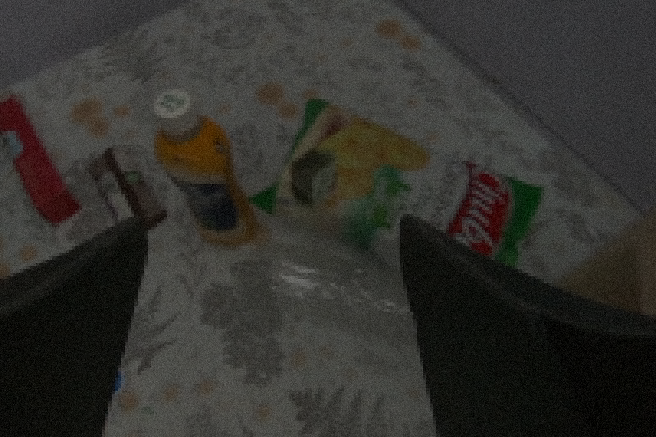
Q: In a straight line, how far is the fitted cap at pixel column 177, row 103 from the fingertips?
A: 23.1 cm
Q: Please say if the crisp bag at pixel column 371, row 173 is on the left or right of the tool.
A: right
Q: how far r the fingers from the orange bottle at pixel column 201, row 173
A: 25.1 cm
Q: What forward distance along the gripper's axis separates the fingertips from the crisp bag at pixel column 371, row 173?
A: 20.0 cm
